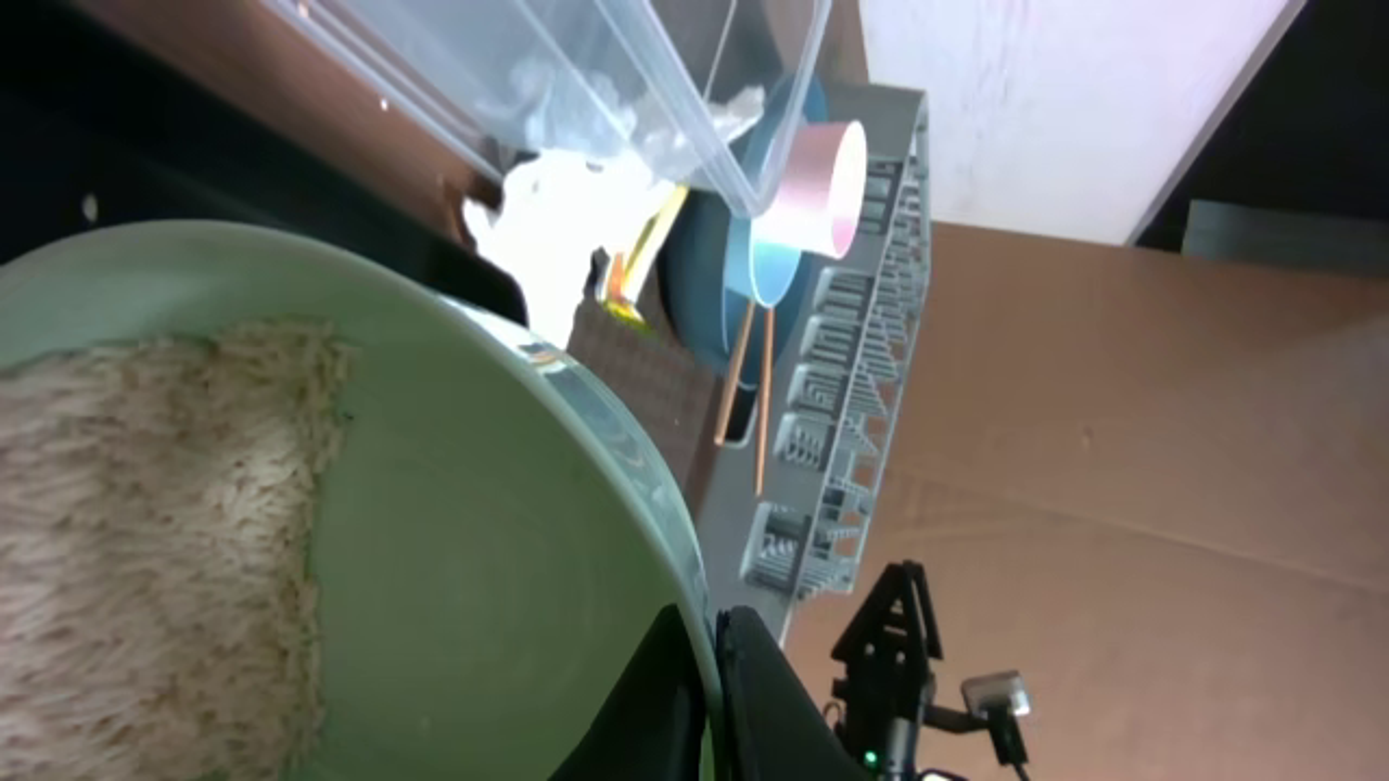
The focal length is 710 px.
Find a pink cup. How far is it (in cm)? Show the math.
Pixel: (808, 220)
Edge pixels: (799, 248), (827, 123)
Span in the image = √((827 − 799)² + (248 − 123)²) = 128 px
Physical span ≈ 6.8 cm
Distance = focal length × physical span ÷ span in the image = 710 × 6.8 ÷ 128 = 37.7 cm
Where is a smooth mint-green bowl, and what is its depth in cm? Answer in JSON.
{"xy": [504, 554], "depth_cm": 11.9}
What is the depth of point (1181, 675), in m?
0.97
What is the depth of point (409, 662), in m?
0.13
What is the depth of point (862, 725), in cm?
50.6
